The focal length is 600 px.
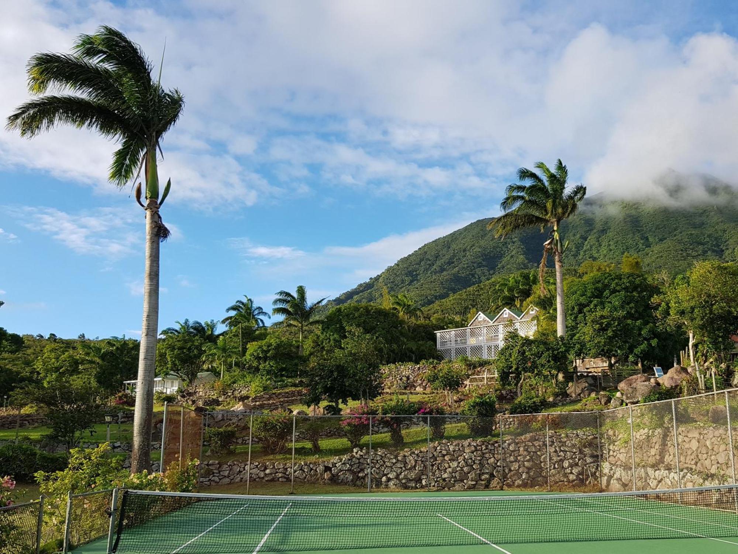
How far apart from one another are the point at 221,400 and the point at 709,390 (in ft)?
91.6

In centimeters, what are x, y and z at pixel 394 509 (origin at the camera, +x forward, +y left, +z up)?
(1476, -62, -567)

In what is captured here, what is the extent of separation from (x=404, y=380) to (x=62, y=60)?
27.0 metres

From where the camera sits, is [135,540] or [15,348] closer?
[135,540]

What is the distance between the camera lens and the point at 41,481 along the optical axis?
11234mm

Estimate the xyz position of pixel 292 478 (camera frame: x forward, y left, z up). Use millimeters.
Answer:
(18766, 2390, -6264)

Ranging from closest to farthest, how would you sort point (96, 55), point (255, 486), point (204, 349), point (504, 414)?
point (96, 55) < point (255, 486) < point (504, 414) < point (204, 349)

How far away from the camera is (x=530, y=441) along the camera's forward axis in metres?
19.6

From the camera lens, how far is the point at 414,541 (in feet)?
34.5

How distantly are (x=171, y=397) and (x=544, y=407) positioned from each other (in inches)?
1004

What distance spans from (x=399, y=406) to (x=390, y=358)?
83.7 feet

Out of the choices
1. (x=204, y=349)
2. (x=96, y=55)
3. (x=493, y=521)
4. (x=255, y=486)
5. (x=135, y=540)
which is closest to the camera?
(x=135, y=540)

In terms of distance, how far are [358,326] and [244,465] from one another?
25.8 m

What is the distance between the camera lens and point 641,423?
52.5ft

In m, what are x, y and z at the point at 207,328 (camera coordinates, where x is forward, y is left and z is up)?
(61.12, 16.33, -5.25)

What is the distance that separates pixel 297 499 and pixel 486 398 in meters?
15.5

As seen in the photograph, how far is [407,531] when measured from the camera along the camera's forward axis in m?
11.5

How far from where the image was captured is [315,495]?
59.7 feet

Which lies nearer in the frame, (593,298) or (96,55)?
(96,55)

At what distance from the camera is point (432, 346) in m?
54.9

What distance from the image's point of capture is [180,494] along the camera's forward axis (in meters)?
8.96

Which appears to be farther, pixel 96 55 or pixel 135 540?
pixel 96 55

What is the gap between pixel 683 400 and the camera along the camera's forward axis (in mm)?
14633
